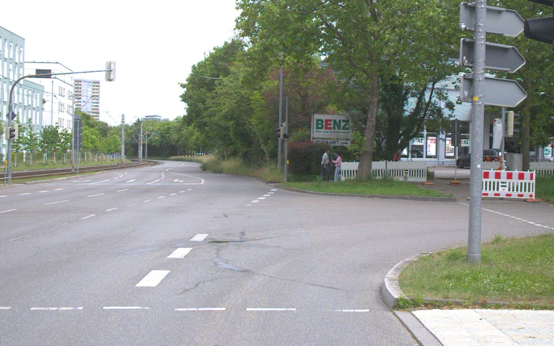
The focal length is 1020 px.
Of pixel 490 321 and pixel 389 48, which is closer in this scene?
pixel 490 321

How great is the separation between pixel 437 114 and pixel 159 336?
1776 inches

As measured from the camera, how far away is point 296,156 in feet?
172

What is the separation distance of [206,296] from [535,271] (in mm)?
4262

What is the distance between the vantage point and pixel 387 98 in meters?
45.7

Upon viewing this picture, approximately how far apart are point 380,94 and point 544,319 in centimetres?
3652

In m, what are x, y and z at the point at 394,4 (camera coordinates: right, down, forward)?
(4.96, -7.11, 43.11)

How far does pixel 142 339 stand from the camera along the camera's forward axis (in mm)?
8597

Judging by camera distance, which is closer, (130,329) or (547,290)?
(130,329)

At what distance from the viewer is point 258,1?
44.2 metres

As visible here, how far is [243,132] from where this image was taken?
73938mm

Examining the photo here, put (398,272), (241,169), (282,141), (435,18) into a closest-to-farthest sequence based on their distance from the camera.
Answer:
(398,272), (435,18), (282,141), (241,169)

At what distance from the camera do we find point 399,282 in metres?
11.2

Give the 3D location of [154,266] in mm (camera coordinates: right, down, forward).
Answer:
(-1619, 1236, 13519)

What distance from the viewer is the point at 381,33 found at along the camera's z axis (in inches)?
1752

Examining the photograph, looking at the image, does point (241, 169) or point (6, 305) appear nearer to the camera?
point (6, 305)

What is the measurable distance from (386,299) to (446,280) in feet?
2.72

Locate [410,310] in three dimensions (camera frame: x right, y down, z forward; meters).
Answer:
(1.30, 1.33, 9.91)

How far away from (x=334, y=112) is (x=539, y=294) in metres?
48.4

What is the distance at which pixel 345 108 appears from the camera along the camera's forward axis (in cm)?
5235

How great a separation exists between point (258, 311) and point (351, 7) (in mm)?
36852

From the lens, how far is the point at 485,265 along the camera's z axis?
1288 centimetres

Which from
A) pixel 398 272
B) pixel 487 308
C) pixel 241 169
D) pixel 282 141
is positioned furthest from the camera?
pixel 241 169
